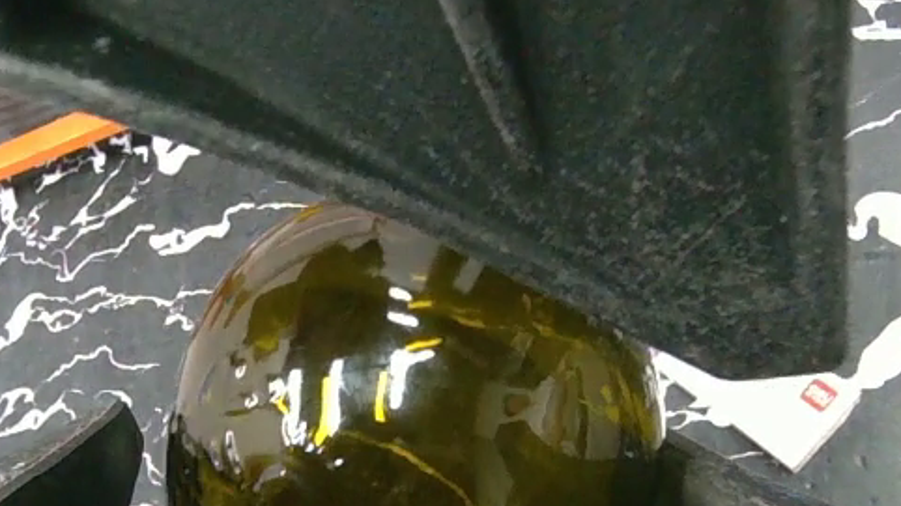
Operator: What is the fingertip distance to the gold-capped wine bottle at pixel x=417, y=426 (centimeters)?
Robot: roughly 5.2 centimeters
